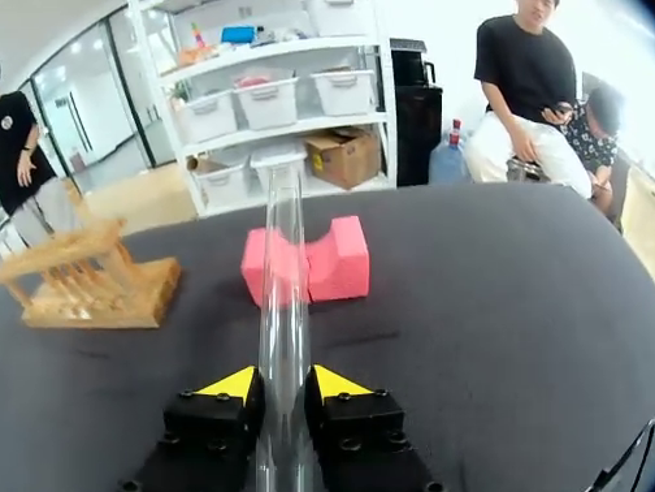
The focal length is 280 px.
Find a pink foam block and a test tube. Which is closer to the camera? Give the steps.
Pink foam block: pixel (337, 264), depth ≈ 16.9 cm
Test tube: pixel (285, 460), depth ≈ 8.5 cm
Depths: 8.5 < 16.9
Closer to the camera: test tube
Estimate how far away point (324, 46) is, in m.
0.947
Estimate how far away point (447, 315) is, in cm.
16.3
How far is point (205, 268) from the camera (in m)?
0.240
